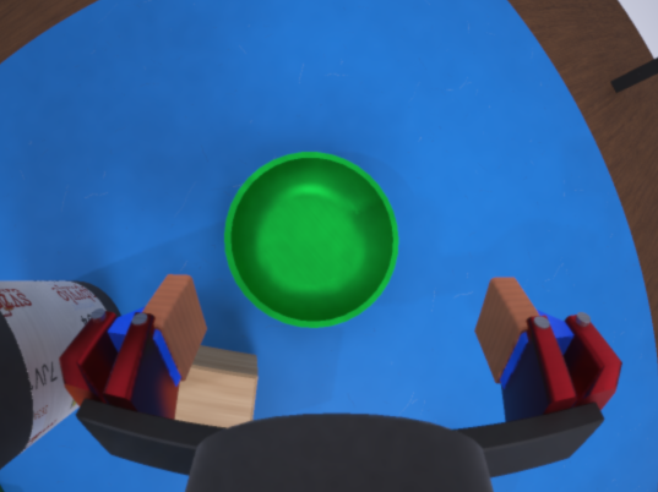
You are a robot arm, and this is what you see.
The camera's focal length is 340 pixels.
| wrist cam up-down from the gripper's centerline to the cube at pixel x=218, y=388 | down: 4.0 centimetres |
| fingertips to the bowl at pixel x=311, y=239 along approach axis | 6.9 centimetres |
| lateral and vertical fingertip move to the spot at x=651, y=389 | right: 37.7 centimetres, down: 21.5 centimetres |
| remaining stroke from the gripper tips to the spot at x=430, y=22 | 18.6 centimetres |
| in-plane offset from the gripper axis to the spot at x=430, y=22 | right: 6.7 centimetres, up: 11.0 centimetres |
